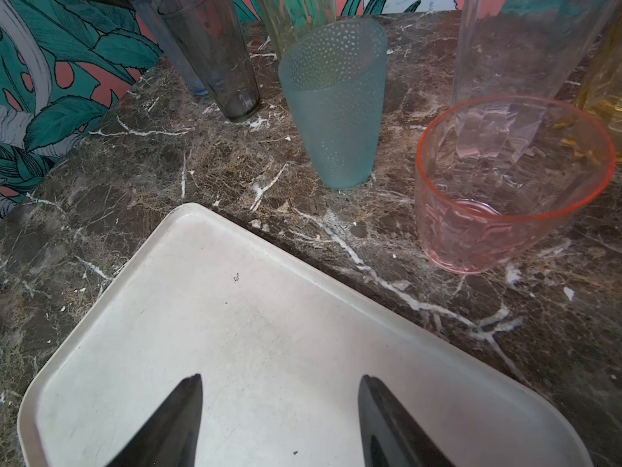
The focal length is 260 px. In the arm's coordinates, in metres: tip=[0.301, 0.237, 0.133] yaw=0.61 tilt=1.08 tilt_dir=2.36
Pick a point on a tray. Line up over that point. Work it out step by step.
Tray: pixel (231, 323)
Spot straight below the gripper: (327, 408)
Error right in the image ≈ -0.080 m
Error up in the image ≈ 0.065 m
Image right, in the arm's axes = (cos(yaw), sin(yaw)) = (cos(0.61), sin(0.61)) = (0.820, 0.573)
Image up, in the arm's axes = (-sin(yaw), cos(yaw)) = (-0.573, 0.820)
Move = error right × image right + error up × image up = -0.080 × (0.820, 0.573) + 0.065 × (-0.573, 0.820) = (-0.103, 0.007) m
Goal = tip + move = (0.301, 0.237) + (-0.103, 0.007) = (0.198, 0.244) m
Length of the move = √((-0.103)² + 0.007²) = 0.103 m
Lined up before moving (within 0.02 m)? 0.103 ≥ 0.02, so no
